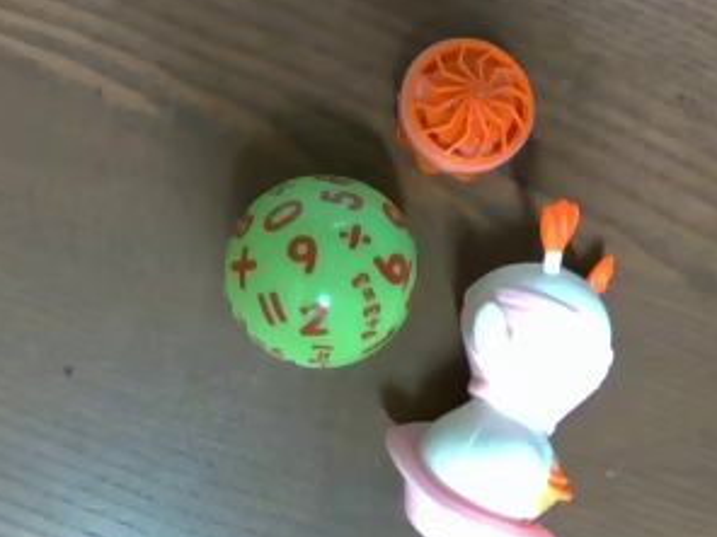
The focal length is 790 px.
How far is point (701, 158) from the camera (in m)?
0.33
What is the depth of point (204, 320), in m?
0.30
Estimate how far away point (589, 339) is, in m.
0.27
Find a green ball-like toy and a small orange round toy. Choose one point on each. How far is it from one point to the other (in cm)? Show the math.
Green ball-like toy: at (320, 250), depth ≈ 24.2 cm
Small orange round toy: at (466, 95), depth ≈ 29.6 cm
Gap in the image plane ≈ 8.0 cm
Depth gap = 29.6 - 24.2 = 5.4 cm
Total distance = sqrt(gap in the image plane^2 + depth gap^2) = sqrt(8.0^2 + 5.4^2) = 9.7 cm
